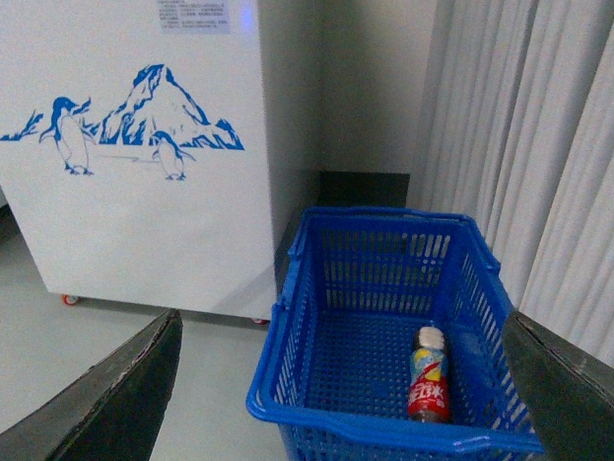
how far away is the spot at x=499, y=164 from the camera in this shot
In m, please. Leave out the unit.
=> 0.635
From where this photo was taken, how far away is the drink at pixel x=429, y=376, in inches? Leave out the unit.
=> 24.1
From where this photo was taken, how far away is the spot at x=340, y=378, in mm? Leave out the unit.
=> 690
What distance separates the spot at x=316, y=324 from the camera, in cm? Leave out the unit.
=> 76.7
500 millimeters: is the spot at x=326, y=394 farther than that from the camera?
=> yes
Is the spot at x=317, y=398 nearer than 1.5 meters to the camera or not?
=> yes
